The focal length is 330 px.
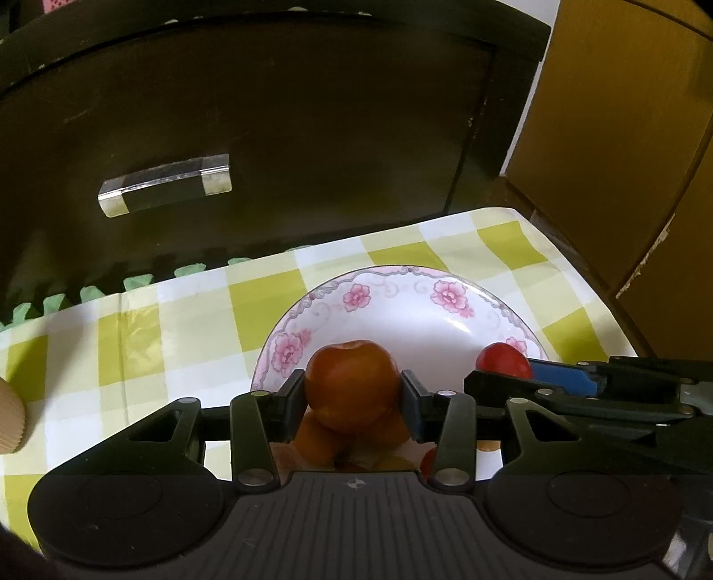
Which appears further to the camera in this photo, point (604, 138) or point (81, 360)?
point (604, 138)

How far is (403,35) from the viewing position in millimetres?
154

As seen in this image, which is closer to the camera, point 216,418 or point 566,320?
point 216,418

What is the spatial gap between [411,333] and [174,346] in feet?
0.529

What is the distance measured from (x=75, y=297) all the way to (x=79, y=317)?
0.030 m

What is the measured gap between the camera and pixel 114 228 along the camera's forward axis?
189 mm

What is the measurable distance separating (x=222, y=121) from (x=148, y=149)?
0.166 feet

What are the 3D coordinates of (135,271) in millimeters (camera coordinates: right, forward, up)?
(-175, 223, 25)

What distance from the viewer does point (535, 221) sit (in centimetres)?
73.2

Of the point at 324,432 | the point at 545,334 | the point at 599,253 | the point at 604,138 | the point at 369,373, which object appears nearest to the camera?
the point at 369,373

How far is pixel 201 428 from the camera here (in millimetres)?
84

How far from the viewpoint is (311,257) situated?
0.848 feet

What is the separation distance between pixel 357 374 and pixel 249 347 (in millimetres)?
110

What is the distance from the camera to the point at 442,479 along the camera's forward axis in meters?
0.060

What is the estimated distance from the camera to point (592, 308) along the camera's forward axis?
249 millimetres

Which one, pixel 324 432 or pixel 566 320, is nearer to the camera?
pixel 324 432

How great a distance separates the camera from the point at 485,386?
5.83 inches

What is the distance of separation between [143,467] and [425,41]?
0.800ft

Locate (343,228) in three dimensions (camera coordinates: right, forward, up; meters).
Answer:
(-0.009, 0.268, 0.061)

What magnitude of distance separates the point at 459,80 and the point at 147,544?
27.1 cm

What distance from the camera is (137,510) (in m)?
0.044

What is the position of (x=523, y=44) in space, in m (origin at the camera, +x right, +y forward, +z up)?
(0.124, 0.166, 0.190)

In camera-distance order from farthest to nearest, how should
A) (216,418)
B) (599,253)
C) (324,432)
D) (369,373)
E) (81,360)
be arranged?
(599,253), (81,360), (324,432), (369,373), (216,418)
